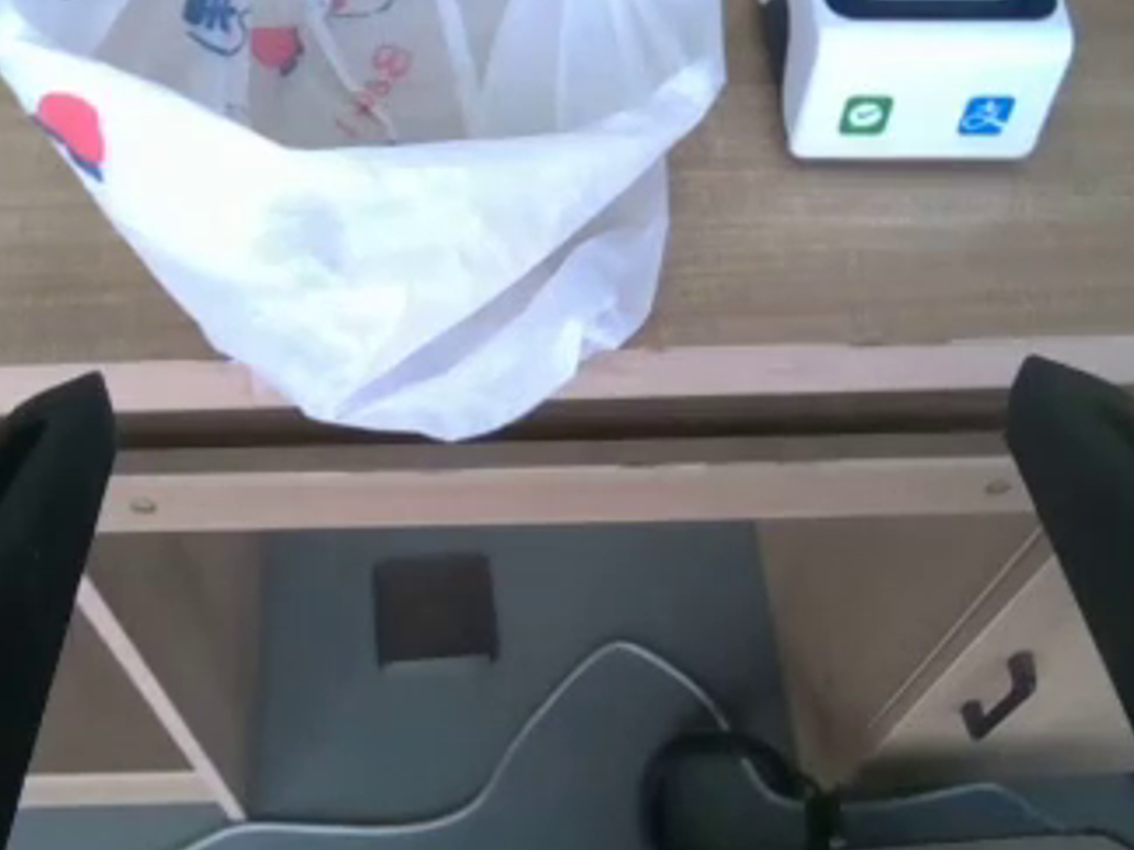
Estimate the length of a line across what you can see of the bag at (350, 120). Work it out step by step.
True size ≈ 22.7 cm
Edge pixels: (36, 120), (698, 120)
Apparent size = 698 − 36 = 662 px
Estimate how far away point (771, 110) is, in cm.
47.2
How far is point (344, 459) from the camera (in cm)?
50.1
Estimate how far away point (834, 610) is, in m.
0.935
